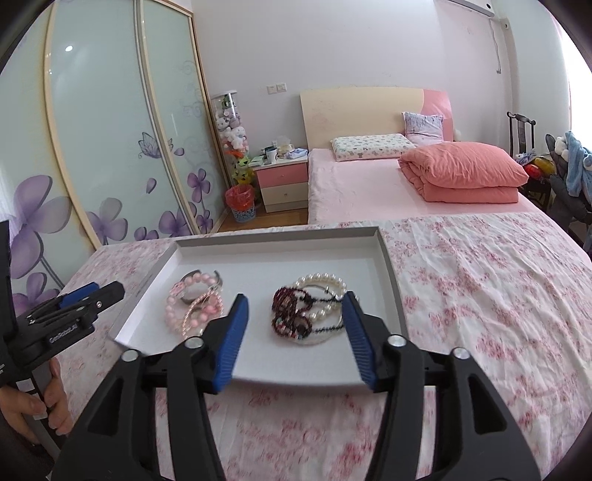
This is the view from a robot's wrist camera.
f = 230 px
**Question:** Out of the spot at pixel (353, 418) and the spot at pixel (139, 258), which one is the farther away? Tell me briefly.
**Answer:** The spot at pixel (139, 258), it's more distant.

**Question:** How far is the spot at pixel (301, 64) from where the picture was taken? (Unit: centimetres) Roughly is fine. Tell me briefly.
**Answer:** I'd say 161 cm.

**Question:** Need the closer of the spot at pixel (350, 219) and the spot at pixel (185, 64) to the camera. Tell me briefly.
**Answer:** That's the spot at pixel (350, 219).

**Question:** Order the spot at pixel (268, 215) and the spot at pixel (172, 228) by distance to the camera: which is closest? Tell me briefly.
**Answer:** It looks like the spot at pixel (172, 228) is nearer.

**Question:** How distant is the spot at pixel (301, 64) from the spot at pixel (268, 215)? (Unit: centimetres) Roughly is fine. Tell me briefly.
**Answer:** I get 146 cm.

